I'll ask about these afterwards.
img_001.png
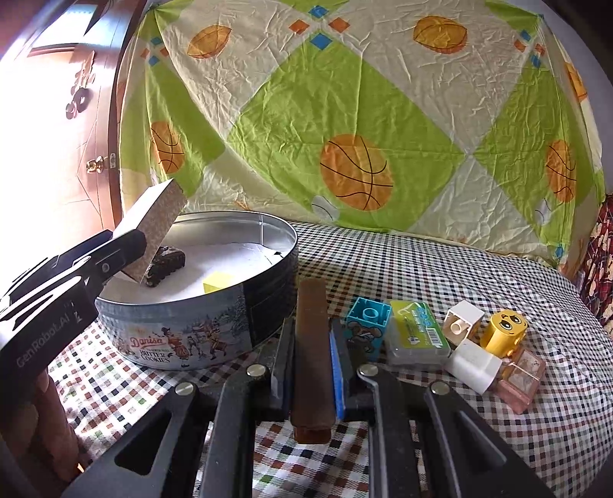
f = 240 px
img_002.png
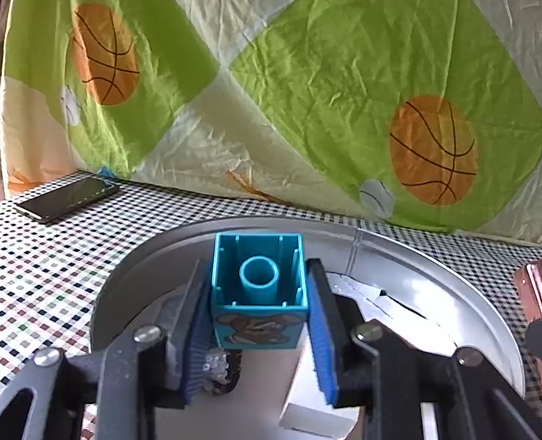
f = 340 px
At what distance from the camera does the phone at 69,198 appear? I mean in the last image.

About 40.8cm.

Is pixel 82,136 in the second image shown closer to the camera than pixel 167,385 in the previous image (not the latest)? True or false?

False.

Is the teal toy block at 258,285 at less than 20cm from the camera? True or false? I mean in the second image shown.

True.

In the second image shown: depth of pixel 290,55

About 41.0cm.

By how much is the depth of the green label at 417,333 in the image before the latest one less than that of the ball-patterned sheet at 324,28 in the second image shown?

21.1cm.

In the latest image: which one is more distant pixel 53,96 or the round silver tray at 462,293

Pixel 53,96.

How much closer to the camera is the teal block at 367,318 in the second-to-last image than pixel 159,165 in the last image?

31.1cm.

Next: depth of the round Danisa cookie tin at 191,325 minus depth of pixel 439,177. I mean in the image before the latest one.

About -26.3cm.

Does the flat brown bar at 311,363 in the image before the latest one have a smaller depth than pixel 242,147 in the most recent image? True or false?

True.

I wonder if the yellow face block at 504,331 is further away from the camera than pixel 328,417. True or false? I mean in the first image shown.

True.

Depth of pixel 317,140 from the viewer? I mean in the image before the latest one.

About 43.8cm.

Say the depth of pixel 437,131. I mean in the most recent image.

About 42.7cm.

